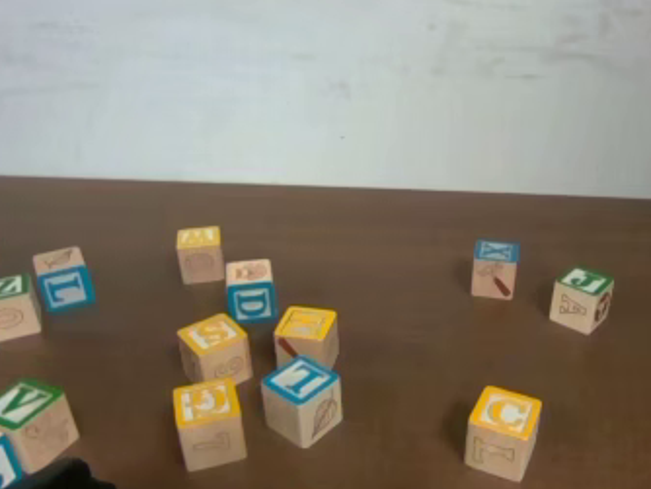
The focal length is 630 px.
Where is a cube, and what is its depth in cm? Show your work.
Pixel: (503, 421)
Endpoints: (490, 472), (514, 391)
Span in pixels = √((514 - 490)² + (472 - 391)²) = 84 px
Real span ≈ 4.1 cm
Depth = focal length · real span / span in pixels = 630 · 4.1 / 84 = 30.8 cm
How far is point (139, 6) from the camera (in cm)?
55.5
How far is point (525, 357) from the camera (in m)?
0.398
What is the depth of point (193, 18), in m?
0.557
